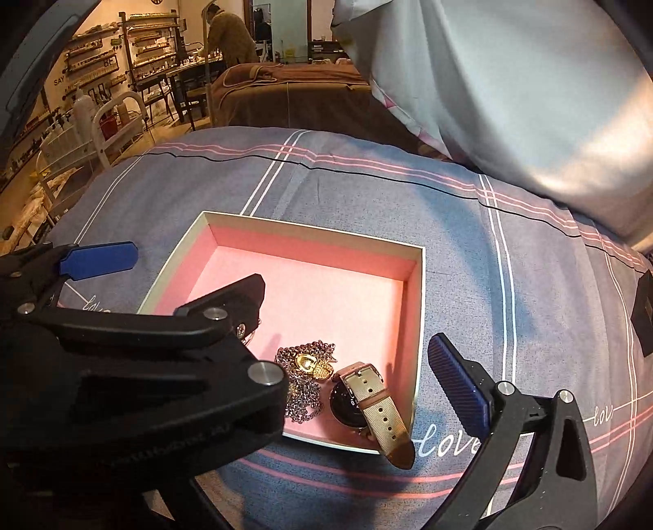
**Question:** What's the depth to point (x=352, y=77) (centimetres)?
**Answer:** 86.4 centimetres

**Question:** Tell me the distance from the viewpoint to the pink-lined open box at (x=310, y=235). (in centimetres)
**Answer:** 20.3 centimetres

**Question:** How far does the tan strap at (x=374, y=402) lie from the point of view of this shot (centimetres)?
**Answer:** 11.0 centimetres

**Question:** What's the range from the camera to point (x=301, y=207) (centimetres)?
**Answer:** 28.0 centimetres

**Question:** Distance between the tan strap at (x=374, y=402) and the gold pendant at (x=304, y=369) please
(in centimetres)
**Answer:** 7.2 centimetres

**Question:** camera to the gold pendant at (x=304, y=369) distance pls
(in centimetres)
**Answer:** 17.0 centimetres

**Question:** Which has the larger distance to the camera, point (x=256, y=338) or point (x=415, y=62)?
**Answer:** point (x=415, y=62)

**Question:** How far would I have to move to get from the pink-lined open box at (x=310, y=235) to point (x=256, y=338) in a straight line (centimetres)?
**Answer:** 9.5 centimetres

